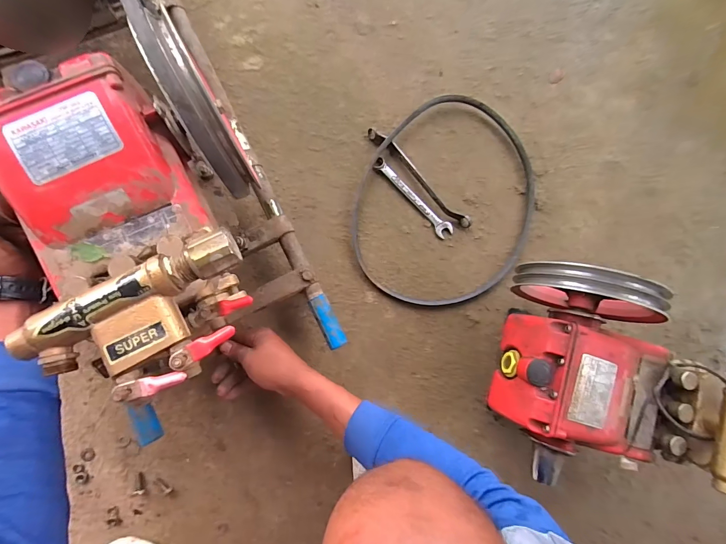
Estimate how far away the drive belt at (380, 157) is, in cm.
58.8
